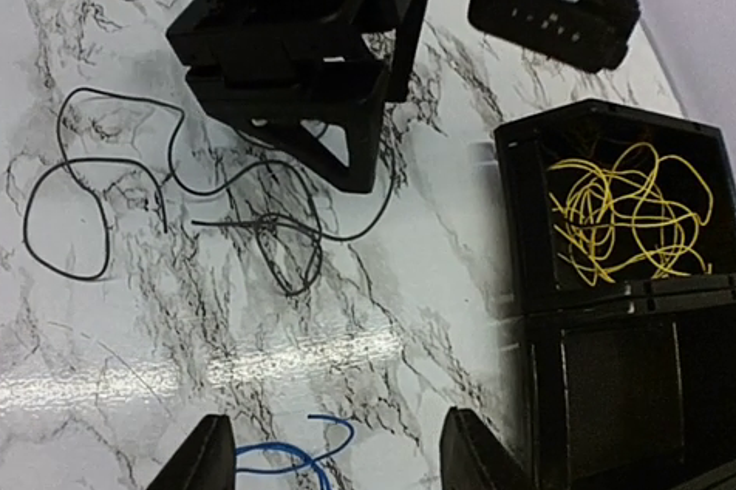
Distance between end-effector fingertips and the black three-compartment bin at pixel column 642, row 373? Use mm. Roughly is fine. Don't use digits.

Three hundred twenty-nine millimetres.

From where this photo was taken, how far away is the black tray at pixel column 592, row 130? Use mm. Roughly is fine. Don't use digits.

Three hundred nineteen millimetres.

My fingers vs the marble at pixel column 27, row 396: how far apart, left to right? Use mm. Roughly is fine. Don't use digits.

One hundred fifty-nine millimetres left.

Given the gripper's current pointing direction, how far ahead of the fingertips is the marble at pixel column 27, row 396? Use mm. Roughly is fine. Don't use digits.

Ninety-two millimetres.

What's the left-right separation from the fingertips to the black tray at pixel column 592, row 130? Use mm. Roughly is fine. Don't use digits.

One hundred sixty-seven millimetres right.

